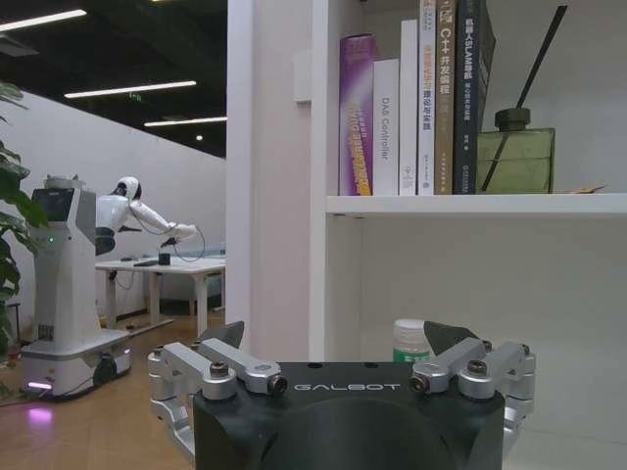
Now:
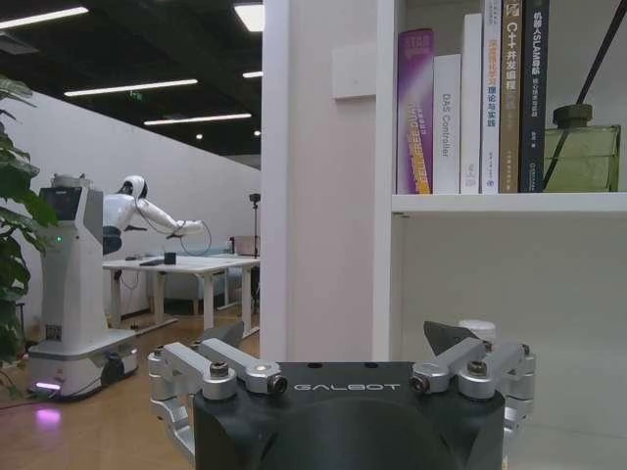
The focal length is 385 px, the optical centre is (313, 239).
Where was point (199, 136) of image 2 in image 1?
[199, 137]
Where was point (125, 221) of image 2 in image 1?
[119, 222]
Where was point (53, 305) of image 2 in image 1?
[45, 306]
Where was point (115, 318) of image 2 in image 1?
[110, 319]
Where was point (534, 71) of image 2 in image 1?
[466, 76]
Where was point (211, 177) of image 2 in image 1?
[208, 178]
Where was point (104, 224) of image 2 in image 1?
[97, 225]
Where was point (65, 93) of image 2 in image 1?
[65, 95]
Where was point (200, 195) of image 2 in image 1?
[197, 196]
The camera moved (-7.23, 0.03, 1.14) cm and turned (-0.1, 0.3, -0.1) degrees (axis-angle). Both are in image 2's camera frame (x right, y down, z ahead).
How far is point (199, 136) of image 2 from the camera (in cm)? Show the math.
In image 1: (199, 137)
Lens distortion: small
Without the rotation = (199, 137) rotated by (0.1, -0.3, 0.1) degrees = (197, 136)
Disparity in x = 197 - 199 = -2 px, too small to triangulate
Depth: about 660.0 cm
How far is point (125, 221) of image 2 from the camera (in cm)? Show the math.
In image 1: (119, 222)
Lens distortion: small
Without the rotation = (119, 222) rotated by (0.1, -0.3, 0.1) degrees = (116, 221)
Disparity in x = 116 - 125 = -9 px, too small to triangulate
Depth: about 261.6 cm
